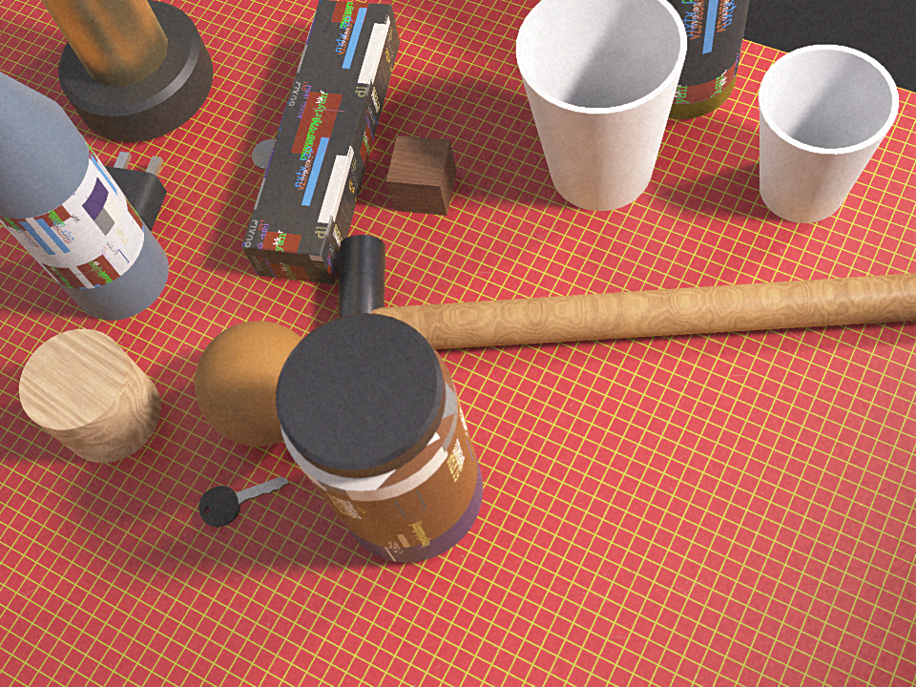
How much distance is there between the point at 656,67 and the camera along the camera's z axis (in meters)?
0.60

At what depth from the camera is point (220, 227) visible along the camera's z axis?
67.6cm

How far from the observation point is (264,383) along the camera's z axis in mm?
558

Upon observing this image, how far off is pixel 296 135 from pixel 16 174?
0.580 ft

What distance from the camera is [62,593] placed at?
0.59 metres

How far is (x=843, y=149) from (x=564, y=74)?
6.36 inches

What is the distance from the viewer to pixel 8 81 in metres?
0.52

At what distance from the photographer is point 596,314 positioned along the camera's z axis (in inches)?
23.37

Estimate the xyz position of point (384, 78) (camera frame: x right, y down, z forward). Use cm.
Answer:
(-4.6, -16.6, 69.5)

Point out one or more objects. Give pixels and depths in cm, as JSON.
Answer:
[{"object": "cup", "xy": [823, 116], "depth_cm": 61.8}, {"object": "cylinder", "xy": [90, 396], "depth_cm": 57.8}]

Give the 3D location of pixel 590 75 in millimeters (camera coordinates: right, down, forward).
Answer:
(76, -153, 634)

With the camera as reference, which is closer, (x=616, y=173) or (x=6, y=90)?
(x=6, y=90)

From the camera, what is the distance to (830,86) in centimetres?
59.8

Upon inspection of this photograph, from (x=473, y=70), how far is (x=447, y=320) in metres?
0.19

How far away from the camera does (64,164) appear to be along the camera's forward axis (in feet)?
1.78

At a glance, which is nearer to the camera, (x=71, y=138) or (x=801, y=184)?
(x=71, y=138)

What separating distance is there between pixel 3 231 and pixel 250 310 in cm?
17.8

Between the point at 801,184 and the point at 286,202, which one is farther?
the point at 286,202
